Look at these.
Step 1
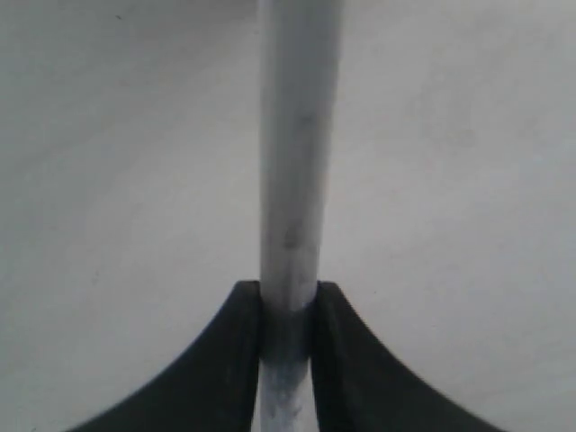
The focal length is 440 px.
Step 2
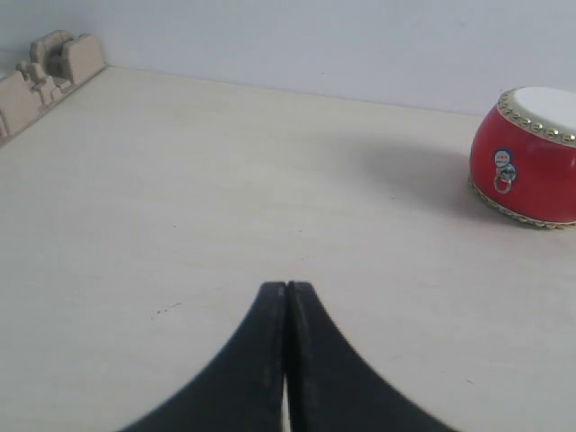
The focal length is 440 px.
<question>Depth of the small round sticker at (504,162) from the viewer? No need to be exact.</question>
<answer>Close to 419 mm.</answer>
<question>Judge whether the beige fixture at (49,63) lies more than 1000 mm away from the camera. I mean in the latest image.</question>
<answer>No</answer>
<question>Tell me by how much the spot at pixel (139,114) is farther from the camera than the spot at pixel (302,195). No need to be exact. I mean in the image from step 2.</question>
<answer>The spot at pixel (139,114) is 112 mm farther back.</answer>
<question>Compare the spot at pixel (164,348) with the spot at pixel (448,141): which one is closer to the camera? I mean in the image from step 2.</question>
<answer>Should be the spot at pixel (164,348).</answer>
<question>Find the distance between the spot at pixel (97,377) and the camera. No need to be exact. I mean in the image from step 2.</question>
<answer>It's about 276 mm away.</answer>
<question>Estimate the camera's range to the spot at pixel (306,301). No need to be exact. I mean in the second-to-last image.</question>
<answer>About 108 mm.</answer>
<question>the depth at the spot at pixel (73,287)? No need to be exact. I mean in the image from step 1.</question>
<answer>257 mm, roughly.</answer>
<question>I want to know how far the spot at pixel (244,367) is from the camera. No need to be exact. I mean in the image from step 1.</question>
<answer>The depth is 79 mm.</answer>
